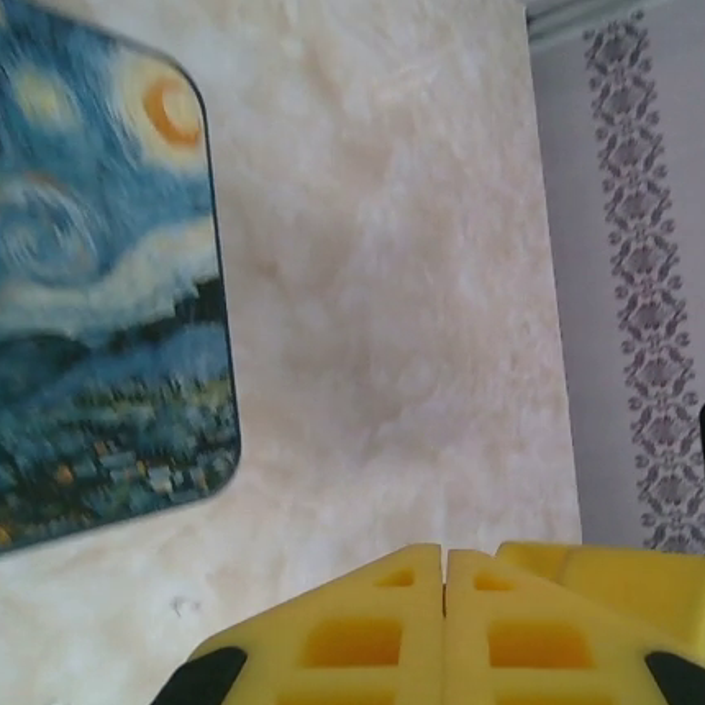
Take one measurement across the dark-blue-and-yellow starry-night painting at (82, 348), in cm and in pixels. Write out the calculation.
True span ≈ 12.6 cm
Edge pixels: (82, 25), (82, 528)
Apparent span = 528 − 25 = 503 px
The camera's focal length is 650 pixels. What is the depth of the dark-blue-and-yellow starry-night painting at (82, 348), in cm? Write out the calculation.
Distance from the camera = focal length × true span / apparent span = 650 × 12.6 / 503 = 16.3 cm
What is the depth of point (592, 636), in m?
0.067
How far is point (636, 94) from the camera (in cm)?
69.2
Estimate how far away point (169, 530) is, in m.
0.250
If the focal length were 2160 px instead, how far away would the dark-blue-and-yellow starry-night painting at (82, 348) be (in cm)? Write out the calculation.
Distance from the camera = focal length × true span / apparent span = 2160 × 12.6 / 503 = 54.1 cm
